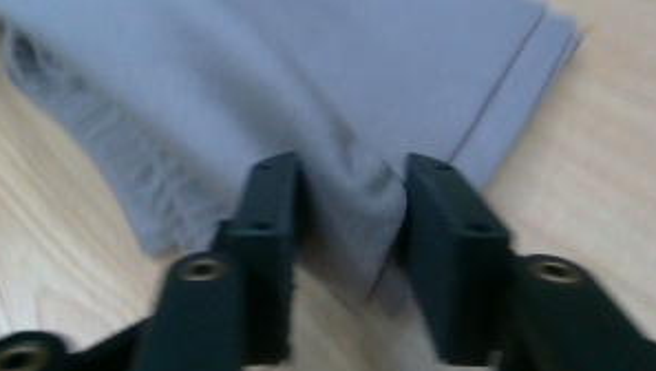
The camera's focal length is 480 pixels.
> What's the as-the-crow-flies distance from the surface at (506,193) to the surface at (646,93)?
~7.7 cm
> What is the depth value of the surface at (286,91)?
~11.1 cm
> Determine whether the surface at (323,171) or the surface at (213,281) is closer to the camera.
The surface at (213,281)
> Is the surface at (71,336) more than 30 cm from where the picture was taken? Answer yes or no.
No
